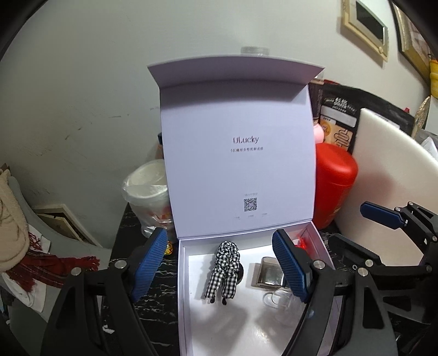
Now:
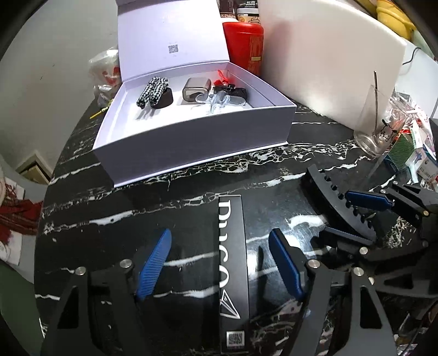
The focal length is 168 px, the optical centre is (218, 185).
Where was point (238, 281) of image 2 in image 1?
out of view
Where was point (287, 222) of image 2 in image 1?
out of view
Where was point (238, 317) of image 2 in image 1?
out of view
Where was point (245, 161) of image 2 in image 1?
out of view
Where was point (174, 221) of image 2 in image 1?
out of view
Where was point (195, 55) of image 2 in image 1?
[275, 216]
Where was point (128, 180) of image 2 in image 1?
out of view
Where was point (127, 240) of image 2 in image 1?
out of view
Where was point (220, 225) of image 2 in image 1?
out of view
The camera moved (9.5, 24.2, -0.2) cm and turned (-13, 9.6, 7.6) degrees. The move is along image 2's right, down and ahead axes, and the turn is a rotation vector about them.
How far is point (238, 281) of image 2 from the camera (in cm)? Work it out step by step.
In image 1: out of view, so can't triangulate
Estimated depth ≈ 9.5 cm
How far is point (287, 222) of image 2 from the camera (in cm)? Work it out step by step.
In image 1: out of view, so can't triangulate
Estimated depth ≈ 14.5 cm
